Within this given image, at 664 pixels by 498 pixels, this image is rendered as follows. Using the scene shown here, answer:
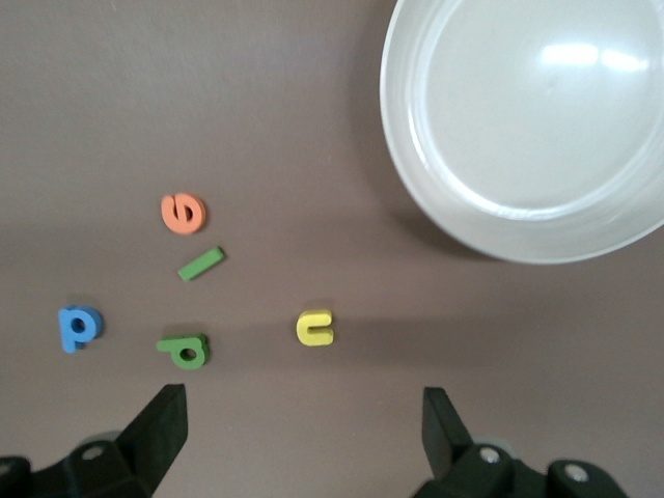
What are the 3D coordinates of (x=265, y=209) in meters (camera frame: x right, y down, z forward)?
(-0.045, -0.027, 0.258)

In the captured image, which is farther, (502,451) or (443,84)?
(443,84)

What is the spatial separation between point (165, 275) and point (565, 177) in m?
0.264

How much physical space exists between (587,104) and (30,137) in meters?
0.339

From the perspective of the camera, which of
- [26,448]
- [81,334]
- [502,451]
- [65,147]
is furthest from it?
[26,448]

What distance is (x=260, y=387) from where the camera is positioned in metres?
0.292

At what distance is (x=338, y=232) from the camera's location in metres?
0.260

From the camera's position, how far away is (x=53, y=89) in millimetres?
243

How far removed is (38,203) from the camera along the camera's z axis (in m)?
0.261

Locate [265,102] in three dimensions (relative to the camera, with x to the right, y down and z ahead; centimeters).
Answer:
(-4.2, -8.9, 24.0)

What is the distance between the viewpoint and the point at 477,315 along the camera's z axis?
27.2 centimetres

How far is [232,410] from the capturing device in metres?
0.298

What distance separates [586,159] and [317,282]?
0.182m

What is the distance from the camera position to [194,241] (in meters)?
0.265

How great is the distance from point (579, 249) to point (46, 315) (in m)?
0.356

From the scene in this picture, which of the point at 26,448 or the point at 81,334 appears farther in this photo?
the point at 26,448

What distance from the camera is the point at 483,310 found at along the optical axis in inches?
10.68

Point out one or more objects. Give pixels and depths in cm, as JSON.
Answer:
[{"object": "empty beige plate", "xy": [529, 125], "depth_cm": 23.5}]
